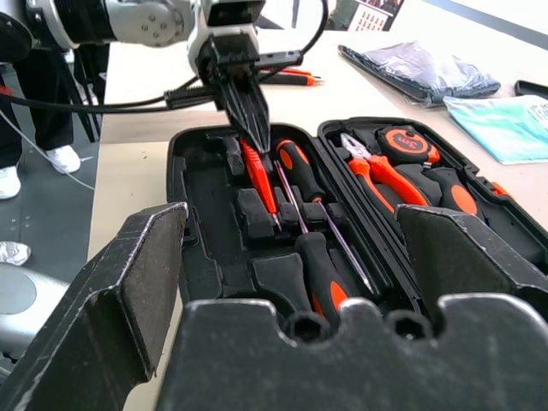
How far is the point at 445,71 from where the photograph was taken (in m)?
0.527

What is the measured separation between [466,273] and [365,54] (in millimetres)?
591

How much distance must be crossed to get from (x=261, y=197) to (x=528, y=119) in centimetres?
42.9

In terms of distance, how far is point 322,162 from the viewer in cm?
31.1

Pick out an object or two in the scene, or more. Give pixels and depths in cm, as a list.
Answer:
- slim orange tester screwdriver [258,183]: 28.3 cm

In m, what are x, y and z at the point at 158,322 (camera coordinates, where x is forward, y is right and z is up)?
(0.073, -0.024, -0.026)

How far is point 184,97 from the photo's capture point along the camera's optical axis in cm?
29.1

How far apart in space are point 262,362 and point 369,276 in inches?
8.27

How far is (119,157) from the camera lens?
1.074 feet

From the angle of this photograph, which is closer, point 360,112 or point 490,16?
point 360,112

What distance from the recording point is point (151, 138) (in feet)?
1.165

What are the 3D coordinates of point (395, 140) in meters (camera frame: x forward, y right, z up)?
(0.353, 0.131, 0.063)

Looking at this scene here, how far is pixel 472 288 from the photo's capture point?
0.067 m

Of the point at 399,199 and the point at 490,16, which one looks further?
the point at 490,16

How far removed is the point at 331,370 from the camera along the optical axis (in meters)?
0.042

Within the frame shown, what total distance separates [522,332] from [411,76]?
54.5 centimetres

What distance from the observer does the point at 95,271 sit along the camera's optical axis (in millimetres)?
62
